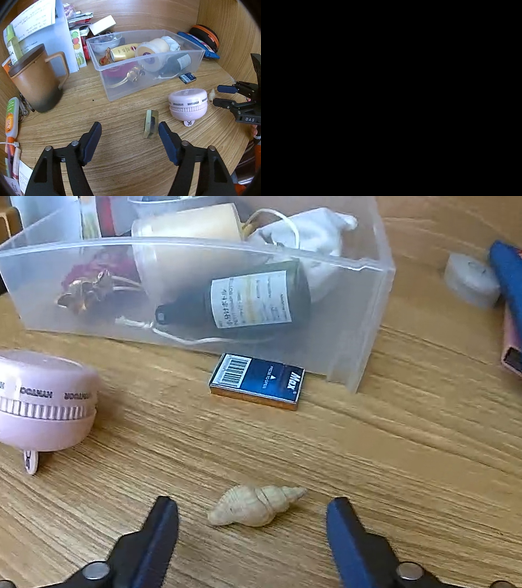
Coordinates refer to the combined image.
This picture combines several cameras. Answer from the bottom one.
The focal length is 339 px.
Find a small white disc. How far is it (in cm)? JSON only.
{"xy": [470, 277], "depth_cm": 25.2}
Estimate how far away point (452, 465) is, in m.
0.155
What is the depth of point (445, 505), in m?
0.141
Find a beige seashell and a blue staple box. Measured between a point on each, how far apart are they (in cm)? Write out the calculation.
Beige seashell: pixel (256, 505), depth ≈ 12.9 cm
Blue staple box: pixel (256, 388), depth ≈ 17.6 cm
Offset across the image ≈ 5.0 cm
Depth offset = 17.6 - 12.9 = 4.7 cm
Straight-line distance = sqrt(offset across the image^2 + depth offset^2) = sqrt(5.0^2 + 4.7^2) = 6.9 cm
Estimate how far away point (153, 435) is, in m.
0.164
